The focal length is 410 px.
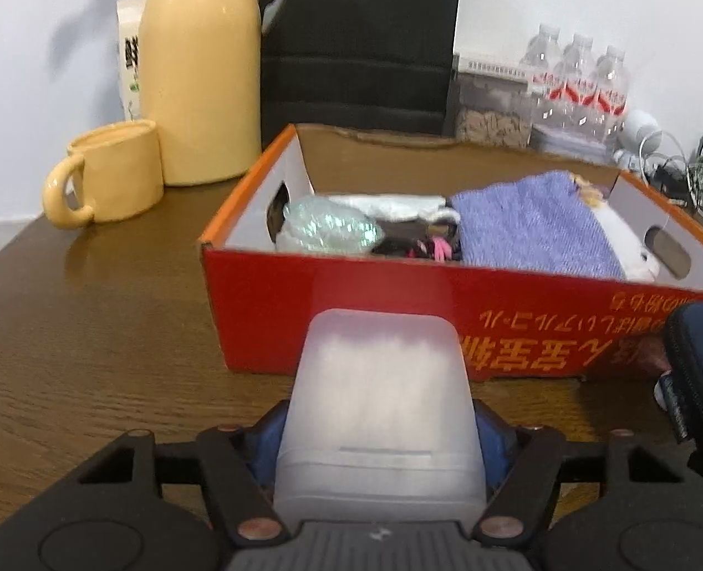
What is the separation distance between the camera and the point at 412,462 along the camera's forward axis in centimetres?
10.5

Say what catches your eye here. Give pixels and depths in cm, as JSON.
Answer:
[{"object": "frosted white plastic box", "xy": [380, 413], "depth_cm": 12.1}, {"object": "yellow thermos", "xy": [202, 64], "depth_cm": 34.9}, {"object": "purple knit cloth", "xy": [535, 230], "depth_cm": 24.6}, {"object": "red cardboard box", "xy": [551, 319], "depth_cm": 17.0}]

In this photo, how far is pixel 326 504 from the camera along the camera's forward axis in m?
0.09

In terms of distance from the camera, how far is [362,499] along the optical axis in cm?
9.5

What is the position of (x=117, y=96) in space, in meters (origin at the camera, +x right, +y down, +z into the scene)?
(-0.417, -0.336, 0.592)

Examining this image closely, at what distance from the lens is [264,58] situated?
1.560 feet

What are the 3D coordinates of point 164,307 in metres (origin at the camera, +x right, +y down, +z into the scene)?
(-0.118, 0.013, 0.243)

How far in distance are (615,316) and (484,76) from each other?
38.6cm

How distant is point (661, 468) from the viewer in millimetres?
66

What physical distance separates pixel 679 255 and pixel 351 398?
0.30 m

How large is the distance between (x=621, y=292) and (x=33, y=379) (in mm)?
312

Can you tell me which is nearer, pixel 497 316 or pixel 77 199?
pixel 497 316

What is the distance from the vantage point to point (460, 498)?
0.314 feet

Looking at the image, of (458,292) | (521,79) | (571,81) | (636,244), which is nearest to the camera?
(458,292)

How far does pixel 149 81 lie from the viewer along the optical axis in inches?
13.96

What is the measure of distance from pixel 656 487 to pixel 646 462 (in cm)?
2.0

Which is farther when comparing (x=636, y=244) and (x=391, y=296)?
(x=636, y=244)

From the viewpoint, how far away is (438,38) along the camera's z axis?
44.6 cm
